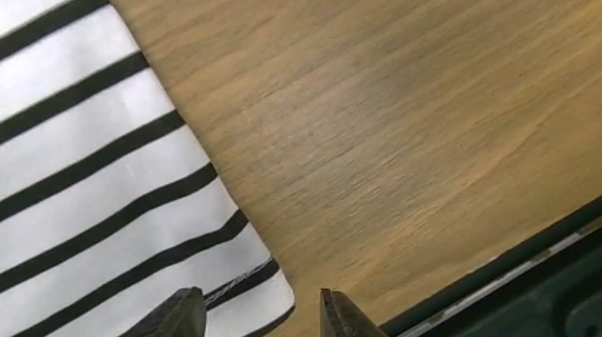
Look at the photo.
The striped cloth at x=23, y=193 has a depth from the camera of 162 mm.
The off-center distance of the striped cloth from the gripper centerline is 70 mm left.
